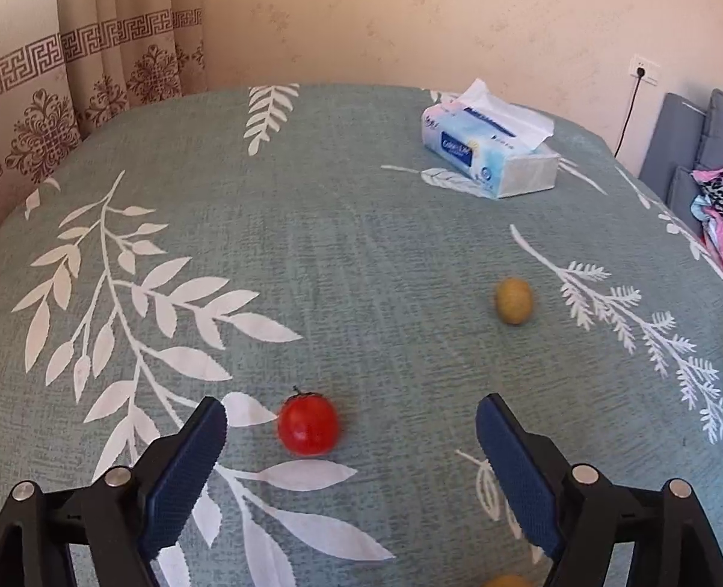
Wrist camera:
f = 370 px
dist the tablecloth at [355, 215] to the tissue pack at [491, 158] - 135 millimetres
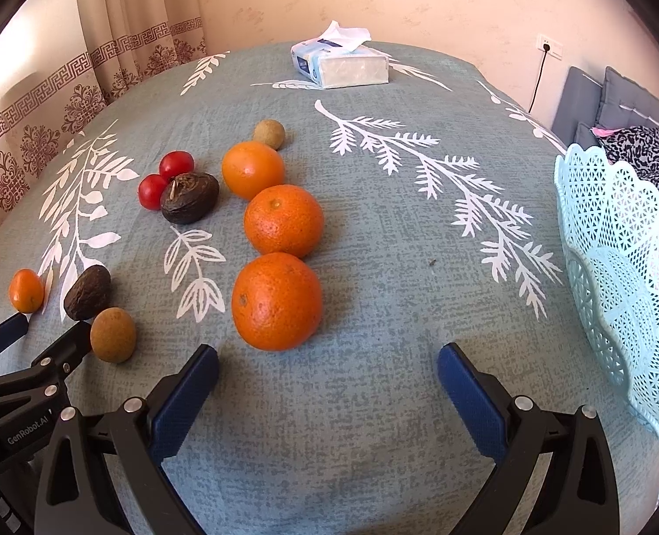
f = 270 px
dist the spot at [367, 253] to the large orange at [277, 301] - 63 millimetres
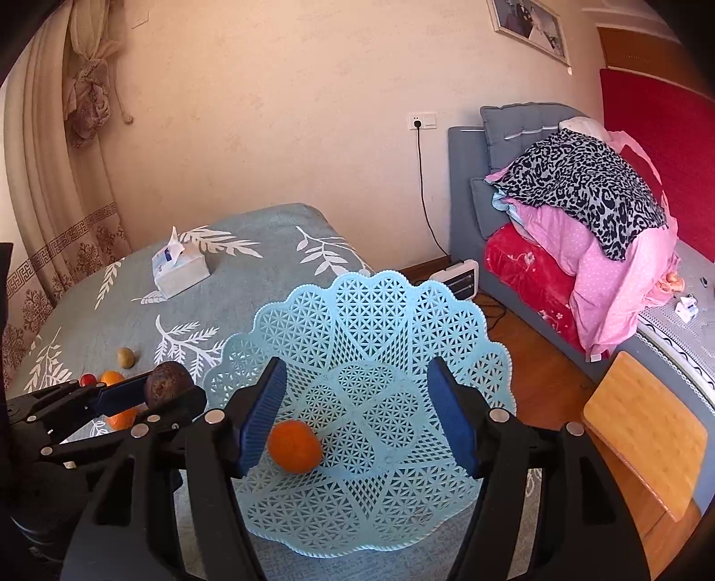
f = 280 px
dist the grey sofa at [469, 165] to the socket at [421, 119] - 352 millimetres
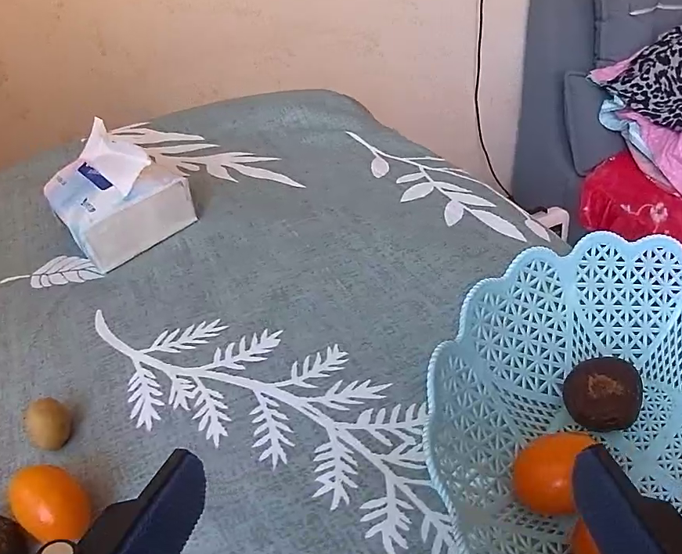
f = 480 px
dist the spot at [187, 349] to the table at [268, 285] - 68 millimetres
